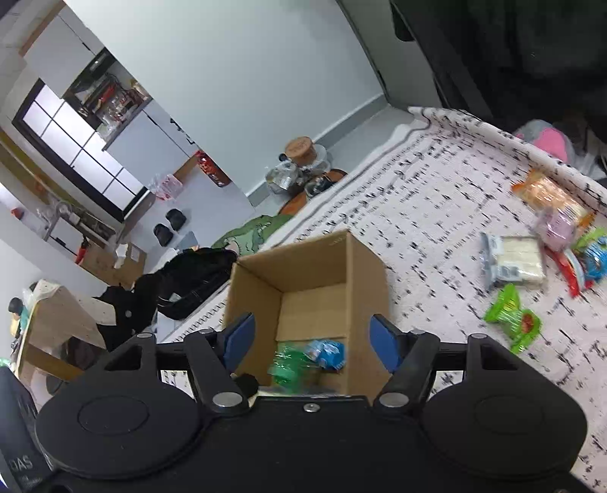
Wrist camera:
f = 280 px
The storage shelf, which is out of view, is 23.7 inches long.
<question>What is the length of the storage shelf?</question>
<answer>The storage shelf is 23.7 inches long.</answer>
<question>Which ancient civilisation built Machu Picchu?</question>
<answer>The Inca civilisation.</answer>
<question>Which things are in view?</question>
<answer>In view are a black gripper with blue pads, an open cardboard box, several colourful packets, a patterned white cloth, a red fire extinguisher, dark shoes and white cabinets.</answer>
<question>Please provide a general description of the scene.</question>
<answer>A black gripper with blue pads is positioned around an open cardboard box on a white cloth with dark markings. Several colourful packets lie on the cloth to the right, and some items are already inside the box. The view is tilted, with white walls, cabinets and a gridded window or door in the background.</answer>
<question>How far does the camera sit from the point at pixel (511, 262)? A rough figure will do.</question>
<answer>23 centimetres</answer>
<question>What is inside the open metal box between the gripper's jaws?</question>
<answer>The box is cardboard; it holds green and blue packets.</answer>
